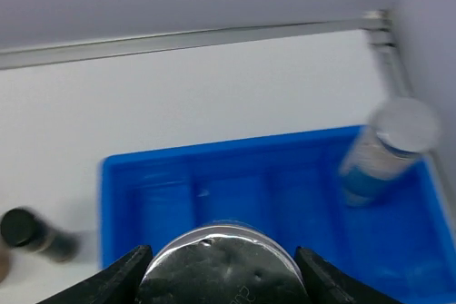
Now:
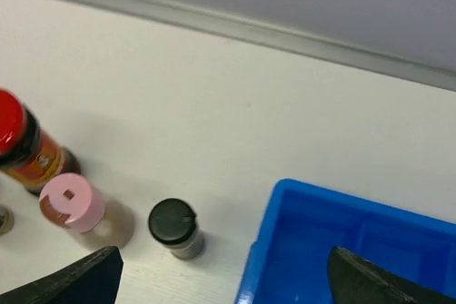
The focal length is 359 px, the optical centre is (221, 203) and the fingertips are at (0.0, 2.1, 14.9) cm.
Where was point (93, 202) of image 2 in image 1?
out of view
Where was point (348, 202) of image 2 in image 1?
[167, 155]
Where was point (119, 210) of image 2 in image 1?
out of view
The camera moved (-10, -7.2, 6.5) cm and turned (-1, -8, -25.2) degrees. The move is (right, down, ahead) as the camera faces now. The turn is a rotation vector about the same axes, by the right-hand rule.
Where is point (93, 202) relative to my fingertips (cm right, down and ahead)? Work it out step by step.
In image 1: out of view, so can't triangulate
Estimated depth ≈ 30.9 cm
Right of the camera = (x − centre x) × depth / focal length = (93 − 221) × 30.9 / 359 = -11.0 cm
Down from the camera = (y − centre y) × depth / focal length = (202 − 203) × 30.9 / 359 = -0.1 cm
From the fingertips = (right, down, depth) − fingertips = (-11.0, -0.1, 30.9) − (0.0, 2.1, 14.9) = (-11.0, -2.2, 16.0) cm
Is that point where the fingertips would close? no
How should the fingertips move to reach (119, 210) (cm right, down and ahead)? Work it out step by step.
In image 1: out of view, so can't triangulate
Estimated depth ≈ 39.2 cm
Right of the camera = (x − centre x) × depth / focal length = (119 − 221) × 39.2 / 359 = -11.1 cm
Down from the camera = (y − centre y) × depth / focal length = (210 − 203) × 39.2 / 359 = 0.8 cm
From the fingertips = (right, down, depth) − fingertips = (-11.1, 0.8, 39.2) − (0.0, 2.1, 14.9) = (-11.1, -1.3, 24.3) cm
Is that point where the fingertips would close? no
